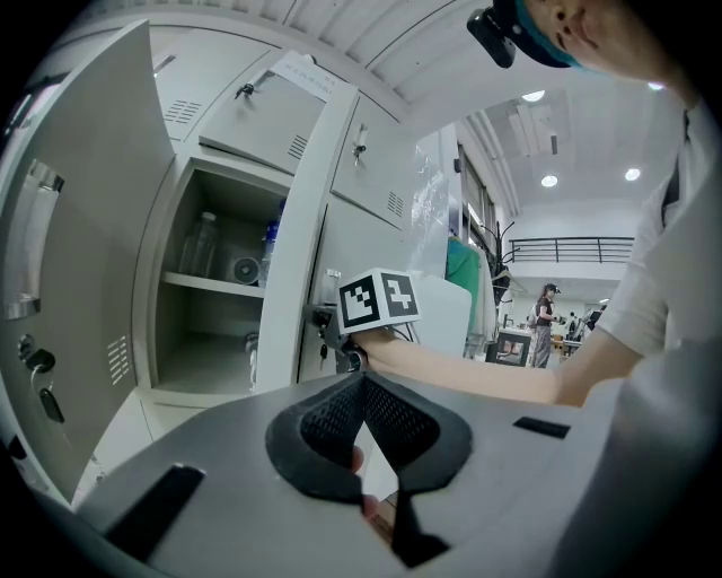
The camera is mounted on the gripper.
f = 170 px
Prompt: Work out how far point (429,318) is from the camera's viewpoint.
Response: 52.4 cm.

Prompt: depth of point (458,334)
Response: 69.3 cm.

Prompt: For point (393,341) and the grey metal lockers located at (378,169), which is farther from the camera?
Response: The grey metal lockers located at (378,169).

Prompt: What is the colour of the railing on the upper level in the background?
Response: The railing is black.

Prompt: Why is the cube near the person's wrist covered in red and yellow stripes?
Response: The cube is not striped in red and yellow; it is white with black square-patterned markers.

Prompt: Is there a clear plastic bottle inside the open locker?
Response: Yes, there is.

